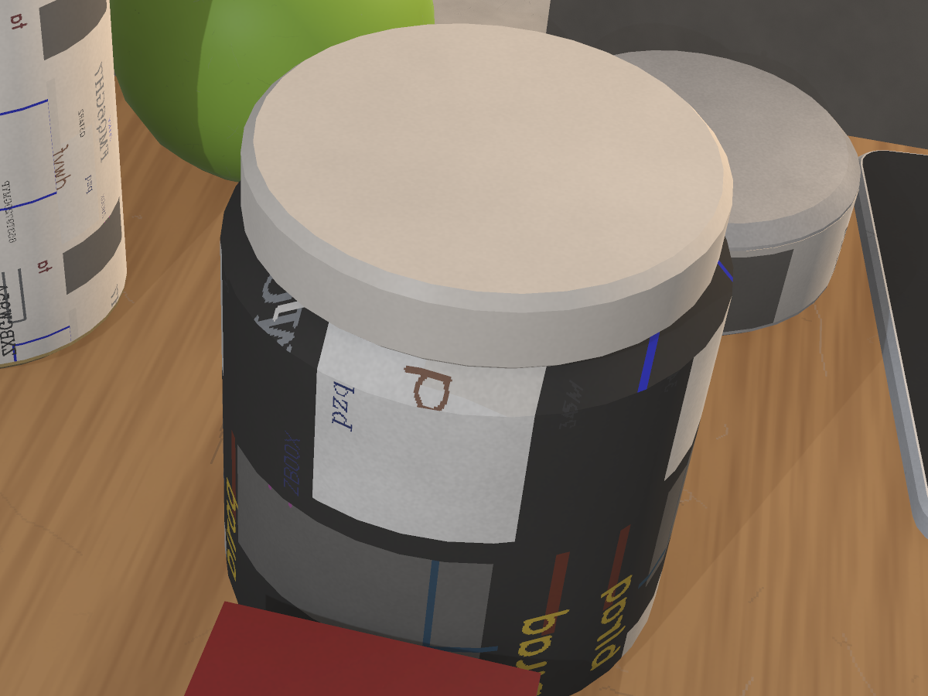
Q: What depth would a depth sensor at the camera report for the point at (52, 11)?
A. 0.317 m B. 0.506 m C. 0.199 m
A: A
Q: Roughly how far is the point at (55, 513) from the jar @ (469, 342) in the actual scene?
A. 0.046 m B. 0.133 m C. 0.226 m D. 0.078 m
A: B
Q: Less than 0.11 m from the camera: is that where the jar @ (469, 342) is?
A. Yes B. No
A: B
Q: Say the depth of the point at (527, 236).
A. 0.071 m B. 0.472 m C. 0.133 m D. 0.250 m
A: D
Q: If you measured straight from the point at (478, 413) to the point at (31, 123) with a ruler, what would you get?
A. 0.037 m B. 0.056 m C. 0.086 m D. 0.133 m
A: D
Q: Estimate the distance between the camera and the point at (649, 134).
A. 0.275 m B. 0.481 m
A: A
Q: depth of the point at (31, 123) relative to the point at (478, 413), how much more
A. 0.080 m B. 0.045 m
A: A
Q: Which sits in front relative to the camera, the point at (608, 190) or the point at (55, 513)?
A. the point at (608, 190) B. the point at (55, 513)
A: A
